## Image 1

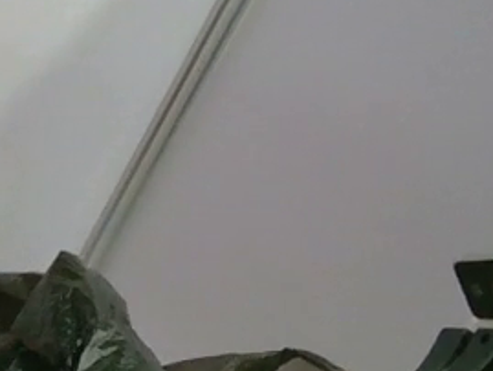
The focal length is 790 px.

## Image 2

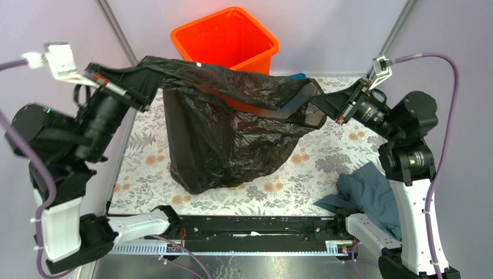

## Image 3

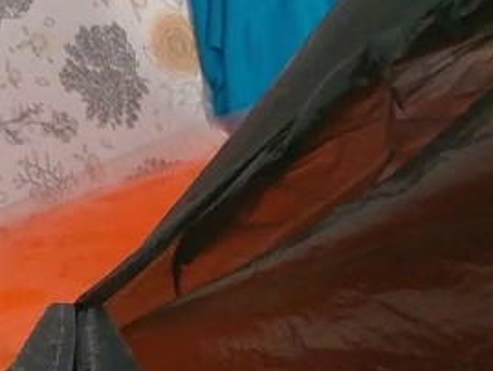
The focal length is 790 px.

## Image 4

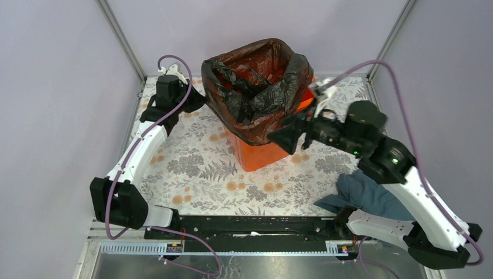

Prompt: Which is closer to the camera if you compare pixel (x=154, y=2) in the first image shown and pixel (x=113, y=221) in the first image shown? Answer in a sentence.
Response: Of pixel (x=154, y=2) in the first image shown and pixel (x=113, y=221) in the first image shown, the camera is closer to pixel (x=154, y=2) in the first image shown.

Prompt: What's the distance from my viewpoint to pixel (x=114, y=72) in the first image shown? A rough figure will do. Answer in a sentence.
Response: The distance from the camera to pixel (x=114, y=72) in the first image shown is 102 centimetres.

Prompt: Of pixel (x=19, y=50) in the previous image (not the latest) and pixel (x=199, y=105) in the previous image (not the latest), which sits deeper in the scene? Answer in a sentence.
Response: From the camera's viewpoint, the farther of pixel (x=19, y=50) in the previous image (not the latest) and pixel (x=199, y=105) in the previous image (not the latest) is pixel (x=199, y=105) in the previous image (not the latest).

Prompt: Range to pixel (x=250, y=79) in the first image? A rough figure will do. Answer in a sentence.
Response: The camera depth at pixel (x=250, y=79) in the first image is 108 centimetres.

